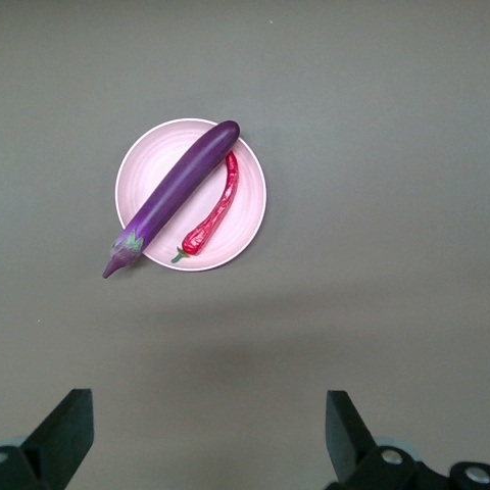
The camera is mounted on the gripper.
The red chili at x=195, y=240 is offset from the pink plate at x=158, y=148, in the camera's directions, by 4.9 cm to the right, 12.2 cm down and 0.5 cm back.
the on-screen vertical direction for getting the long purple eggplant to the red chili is down
